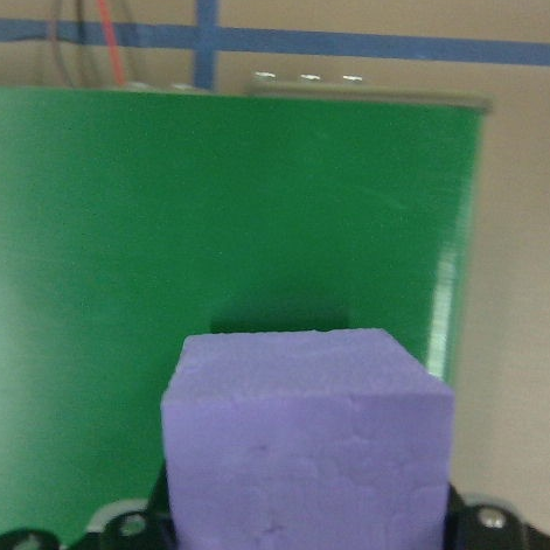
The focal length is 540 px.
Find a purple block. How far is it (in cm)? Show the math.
Pixel: (308, 439)
Edges: (165, 439), (451, 439)
Size in the image = 451 − 165 = 286 px
Real size ≈ 6.0 cm
Distance = focal length × real size ÷ size in the image = 540 × 6.0 ÷ 286 = 11.3 cm
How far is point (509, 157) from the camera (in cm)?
24.1
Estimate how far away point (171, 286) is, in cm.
17.6
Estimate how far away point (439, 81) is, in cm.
23.6
